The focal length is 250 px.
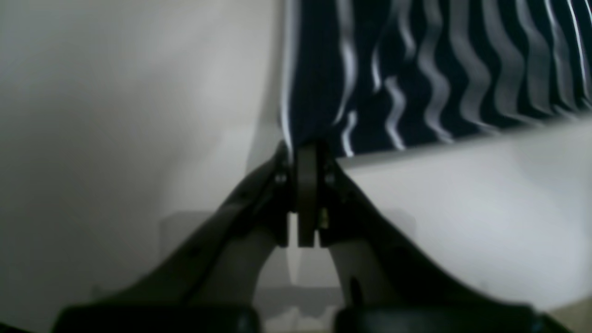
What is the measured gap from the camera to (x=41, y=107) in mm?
158

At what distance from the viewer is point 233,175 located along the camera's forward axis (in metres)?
0.161

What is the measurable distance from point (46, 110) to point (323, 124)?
177 millimetres

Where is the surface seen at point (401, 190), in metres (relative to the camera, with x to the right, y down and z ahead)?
(0.066, 0.014, 0.164)

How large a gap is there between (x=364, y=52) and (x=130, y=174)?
0.540 ft

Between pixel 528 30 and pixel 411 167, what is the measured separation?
0.108 m

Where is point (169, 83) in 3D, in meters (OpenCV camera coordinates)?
(-0.082, -0.053, 0.157)

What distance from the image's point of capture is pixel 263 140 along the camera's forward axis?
0.508 ft

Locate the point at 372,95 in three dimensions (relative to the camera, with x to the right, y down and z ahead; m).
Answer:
(0.041, -0.042, 0.143)

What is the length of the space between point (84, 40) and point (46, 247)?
0.460 feet

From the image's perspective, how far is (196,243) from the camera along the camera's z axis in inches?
2.47

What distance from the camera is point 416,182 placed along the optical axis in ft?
0.535

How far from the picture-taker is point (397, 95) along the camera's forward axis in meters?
0.145

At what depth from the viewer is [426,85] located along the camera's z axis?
5.76 inches

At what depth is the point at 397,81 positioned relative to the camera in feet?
0.473

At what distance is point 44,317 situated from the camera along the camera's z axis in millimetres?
175

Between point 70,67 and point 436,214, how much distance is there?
0.252 metres
